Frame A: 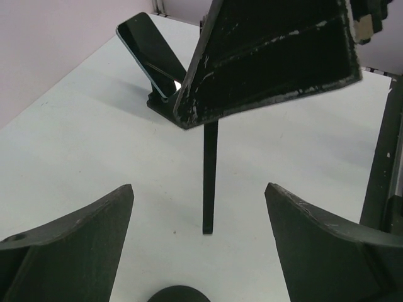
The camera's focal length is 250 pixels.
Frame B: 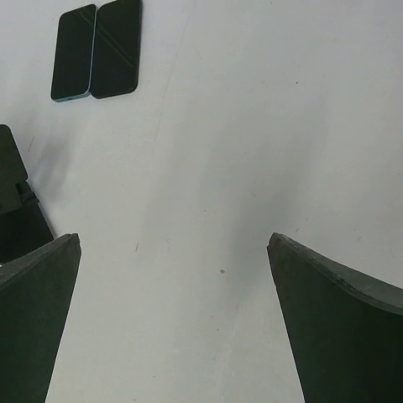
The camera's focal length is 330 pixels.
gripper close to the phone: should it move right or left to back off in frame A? right
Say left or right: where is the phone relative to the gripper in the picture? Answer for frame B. left
